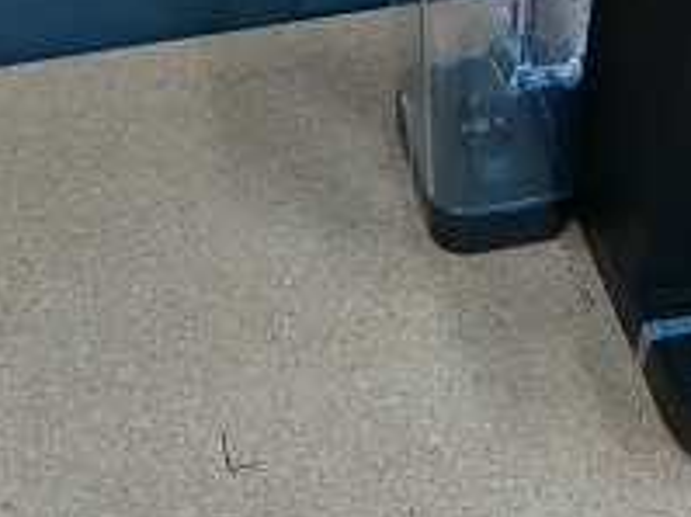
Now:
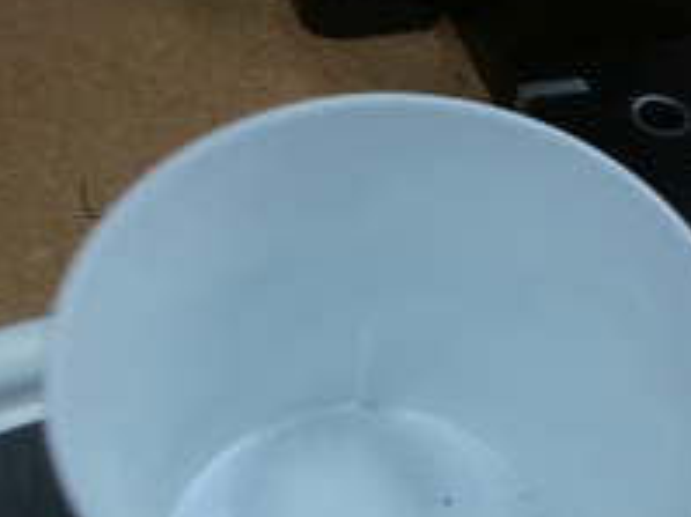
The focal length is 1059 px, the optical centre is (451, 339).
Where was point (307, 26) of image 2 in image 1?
[437, 241]
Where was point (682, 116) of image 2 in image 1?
out of view
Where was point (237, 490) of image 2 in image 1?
out of view
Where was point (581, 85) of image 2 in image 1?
out of view
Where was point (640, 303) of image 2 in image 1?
out of view
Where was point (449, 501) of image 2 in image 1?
out of view
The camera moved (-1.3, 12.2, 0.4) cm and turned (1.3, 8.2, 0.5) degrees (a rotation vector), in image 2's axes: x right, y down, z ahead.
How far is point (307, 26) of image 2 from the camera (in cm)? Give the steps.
In image 1: (437, 241)
Lens distortion: small
Corrected for the turn = (437, 241) rotated by (-1.3, -8.2, -0.5) degrees = (283, 265)
Parallax in y = 265 - 26 = 239 px
Pixels from centre = 265 - 339 = -74 px
Depth = (focal length × move down - pixels from centre × move ahead) / parallax = (1059 × 12.2 - (-74) × 0.4) / 239 = (12919.8 - (-29.6)) / 239 = 12949.4 / 239 = 54.2 cm
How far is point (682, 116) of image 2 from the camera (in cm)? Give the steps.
In image 1: out of view, so can't triangulate
Depth by eye ≈ 49.7 cm
